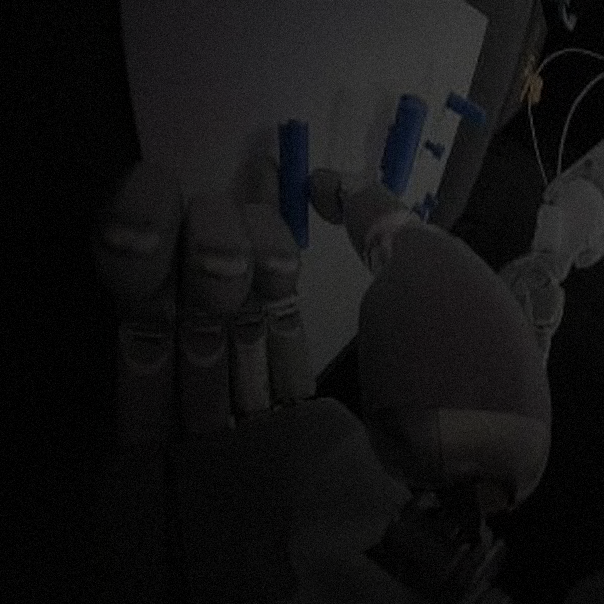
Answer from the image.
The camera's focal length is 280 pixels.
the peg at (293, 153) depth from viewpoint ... 11.6 centimeters
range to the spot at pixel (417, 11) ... 13.4 centimeters
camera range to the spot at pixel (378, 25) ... 12.3 centimeters
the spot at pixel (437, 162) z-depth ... 31.7 centimeters
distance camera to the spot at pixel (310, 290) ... 24.2 centimeters
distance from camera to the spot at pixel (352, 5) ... 10.4 centimeters
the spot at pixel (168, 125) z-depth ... 8.8 centimeters
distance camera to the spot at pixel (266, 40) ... 9.2 centimeters
